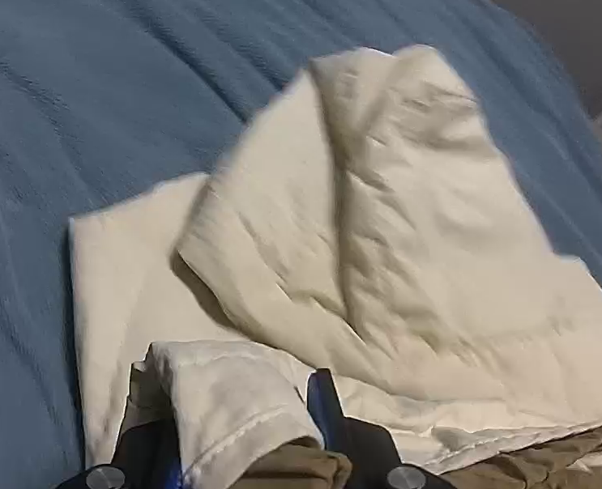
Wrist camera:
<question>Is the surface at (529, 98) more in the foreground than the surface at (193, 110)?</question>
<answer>No.</answer>
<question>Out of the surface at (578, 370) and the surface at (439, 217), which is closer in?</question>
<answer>The surface at (439, 217).</answer>
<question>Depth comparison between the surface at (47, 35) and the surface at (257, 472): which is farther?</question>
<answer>The surface at (47, 35).</answer>
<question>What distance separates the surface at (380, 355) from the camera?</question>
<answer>30.8 centimetres.</answer>
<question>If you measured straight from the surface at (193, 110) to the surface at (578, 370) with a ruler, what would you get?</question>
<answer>40.8 centimetres.</answer>
